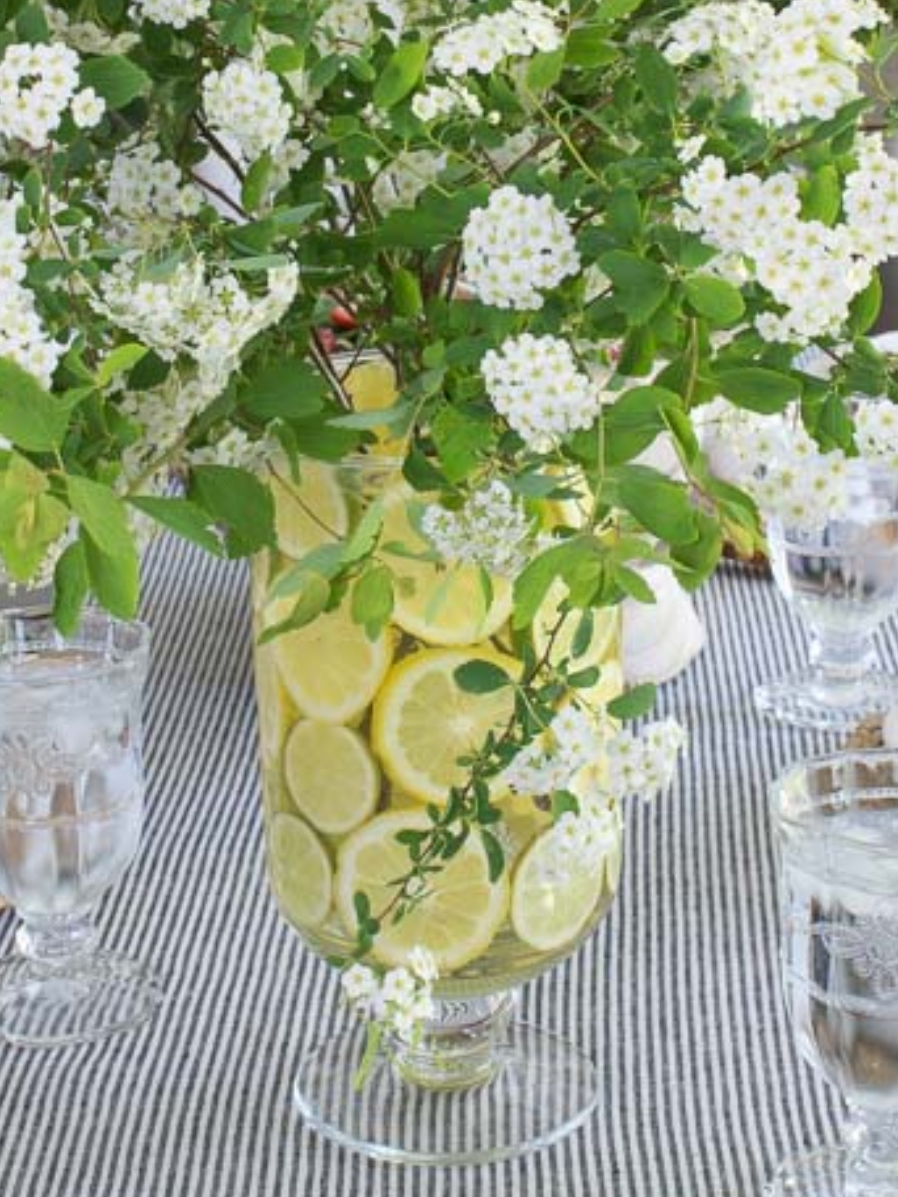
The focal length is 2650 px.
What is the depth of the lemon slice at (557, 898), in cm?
108.0
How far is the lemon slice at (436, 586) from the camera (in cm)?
103.3
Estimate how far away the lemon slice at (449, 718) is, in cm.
104.7
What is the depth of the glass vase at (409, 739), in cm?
106.5
